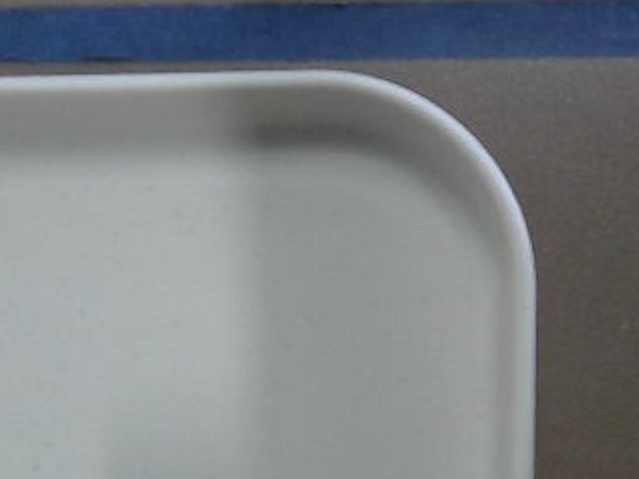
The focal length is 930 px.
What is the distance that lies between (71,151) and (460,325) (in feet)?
0.24

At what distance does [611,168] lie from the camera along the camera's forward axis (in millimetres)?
156

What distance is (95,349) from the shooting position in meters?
0.17

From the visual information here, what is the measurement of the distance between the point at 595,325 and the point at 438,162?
0.04 m

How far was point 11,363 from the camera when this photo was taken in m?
0.17

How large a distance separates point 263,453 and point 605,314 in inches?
2.48

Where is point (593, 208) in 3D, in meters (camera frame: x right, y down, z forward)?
(0.047, -0.005, 0.156)

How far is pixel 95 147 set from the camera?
169 mm

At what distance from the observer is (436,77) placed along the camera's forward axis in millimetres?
163

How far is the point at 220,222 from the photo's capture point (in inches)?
6.47

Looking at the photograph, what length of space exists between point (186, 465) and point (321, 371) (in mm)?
28

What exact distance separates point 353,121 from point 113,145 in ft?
0.14

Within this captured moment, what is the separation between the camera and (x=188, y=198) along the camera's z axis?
16.6 centimetres

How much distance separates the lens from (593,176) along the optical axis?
0.16 metres

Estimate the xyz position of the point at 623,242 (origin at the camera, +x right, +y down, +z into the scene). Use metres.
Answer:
(0.052, 0.000, 0.154)

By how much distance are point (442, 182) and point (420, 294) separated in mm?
20

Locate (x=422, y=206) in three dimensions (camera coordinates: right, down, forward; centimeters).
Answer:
(1.8, -0.6, 15.9)

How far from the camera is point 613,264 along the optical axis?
15.4 centimetres
